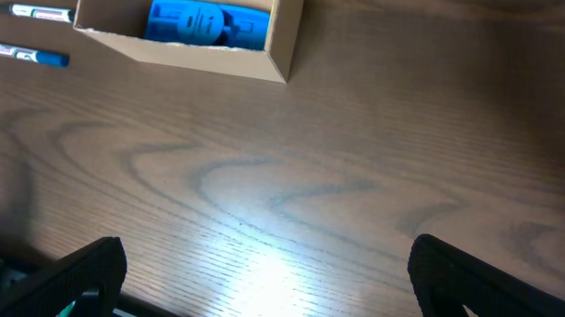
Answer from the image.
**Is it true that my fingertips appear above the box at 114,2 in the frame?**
no

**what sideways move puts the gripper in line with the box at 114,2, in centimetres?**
16.0 centimetres left

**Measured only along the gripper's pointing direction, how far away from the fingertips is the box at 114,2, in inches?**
about 11.0 inches

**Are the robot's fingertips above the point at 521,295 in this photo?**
yes

